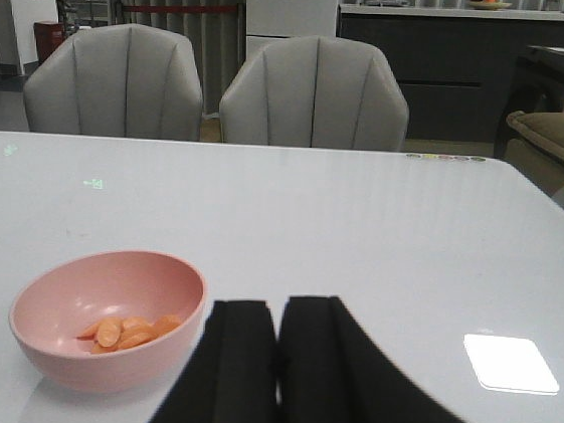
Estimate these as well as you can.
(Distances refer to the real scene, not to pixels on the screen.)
[INFO] the point at (477,174) distance from the point at (18,410): 72 cm
[INFO] distance camera to the point at (180,112): 130 cm
[INFO] the point at (406,298) z distance from camera: 48 cm
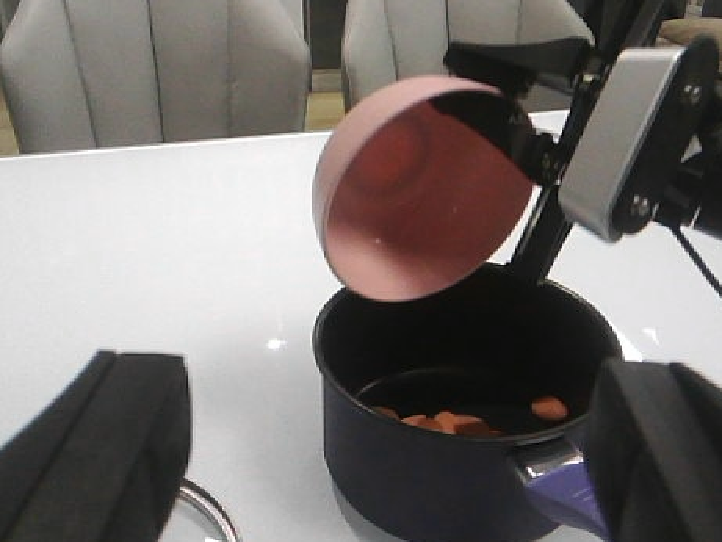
[INFO] the point at (64,234) distance from the point at (343,536): 43 cm
[INFO] distance camera to the point at (307,74): 129 cm
[INFO] the point at (334,212) z distance from camera: 41 cm
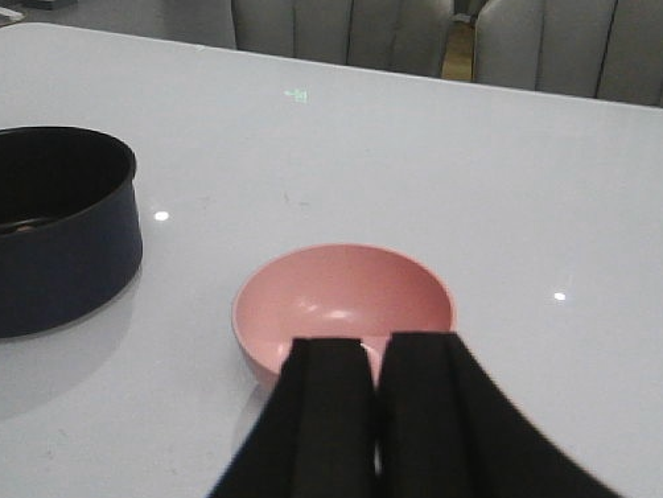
[INFO] the point at (629,258) distance from the point at (68,148): 48 cm
[INFO] distance camera to the point at (48,455): 38 cm
[INFO] the point at (629,258) z distance from camera: 54 cm
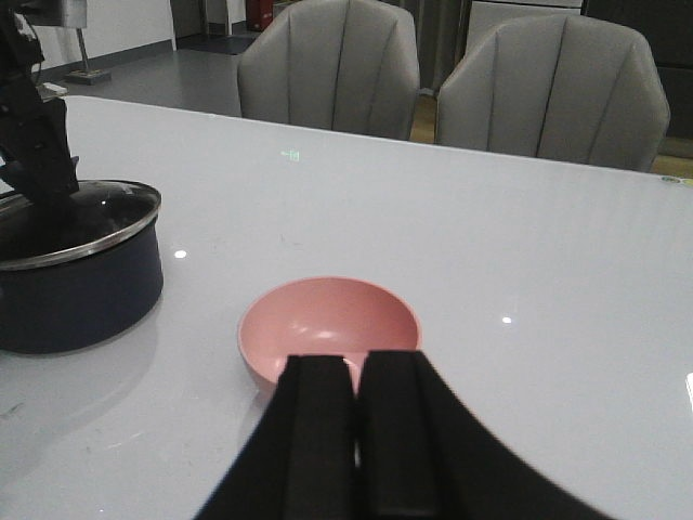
[INFO] the point at (107,467) distance from the point at (635,297): 50 cm
[INFO] distance camera to the point at (107,467): 35 cm
[INFO] the point at (52,18) z distance from camera: 41 cm
